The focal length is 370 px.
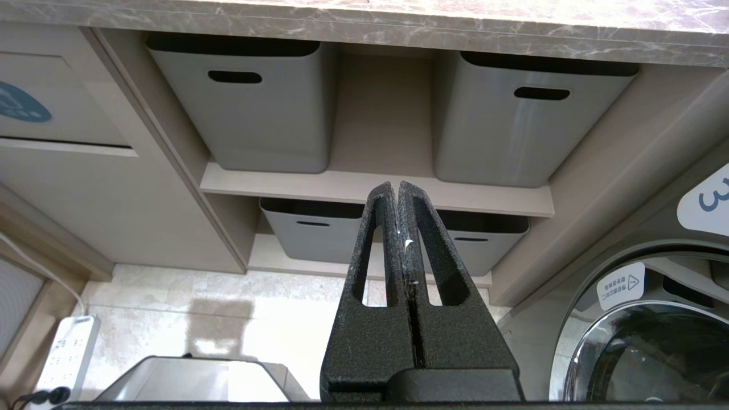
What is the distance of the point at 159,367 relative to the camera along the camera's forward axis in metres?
0.754

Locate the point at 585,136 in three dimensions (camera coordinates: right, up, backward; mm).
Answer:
(381, 119, -640)

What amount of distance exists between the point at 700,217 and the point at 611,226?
0.633ft

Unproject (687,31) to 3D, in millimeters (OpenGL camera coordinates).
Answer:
(314, 170, -360)

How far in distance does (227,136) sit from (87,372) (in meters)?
0.805

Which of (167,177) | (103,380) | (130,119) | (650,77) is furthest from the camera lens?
(103,380)

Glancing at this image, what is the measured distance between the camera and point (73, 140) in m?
0.652

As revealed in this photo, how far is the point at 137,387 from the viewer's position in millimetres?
736

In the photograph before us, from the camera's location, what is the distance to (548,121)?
0.589 m

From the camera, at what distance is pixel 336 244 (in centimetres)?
98.3

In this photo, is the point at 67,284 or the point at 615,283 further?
the point at 67,284

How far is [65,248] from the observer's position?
3.145ft

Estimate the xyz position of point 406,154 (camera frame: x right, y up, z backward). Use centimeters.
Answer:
(8.9, 11.2, -81.6)

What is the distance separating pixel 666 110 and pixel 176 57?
2.160 feet

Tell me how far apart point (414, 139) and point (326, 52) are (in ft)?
1.066

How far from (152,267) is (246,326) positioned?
0.356 m

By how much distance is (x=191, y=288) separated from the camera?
110.2cm

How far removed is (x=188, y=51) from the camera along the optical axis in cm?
51.6

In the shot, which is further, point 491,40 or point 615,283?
point 615,283

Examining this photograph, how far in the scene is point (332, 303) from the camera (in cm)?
108.9

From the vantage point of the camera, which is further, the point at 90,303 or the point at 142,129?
the point at 90,303

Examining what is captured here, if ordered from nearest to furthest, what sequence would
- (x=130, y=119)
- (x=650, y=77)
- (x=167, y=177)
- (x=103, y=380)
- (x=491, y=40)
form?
1. (x=491, y=40)
2. (x=650, y=77)
3. (x=130, y=119)
4. (x=167, y=177)
5. (x=103, y=380)

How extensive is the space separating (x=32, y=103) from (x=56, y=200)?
32.9 cm
